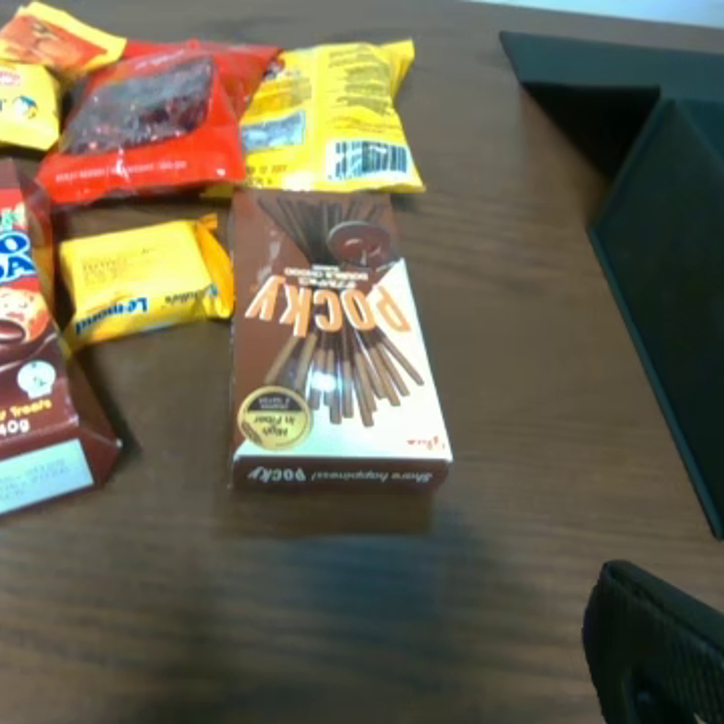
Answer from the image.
<question>How much distance lies between the yellow-orange packet at (47, 49) and the yellow packet at (145, 274), point to point? Answer in millimeters.</question>
<answer>188 millimeters.</answer>
<question>What's the biggest dimension of the yellow packet at (145, 274)? Answer in millimeters.</question>
<answer>65 millimeters.</answer>
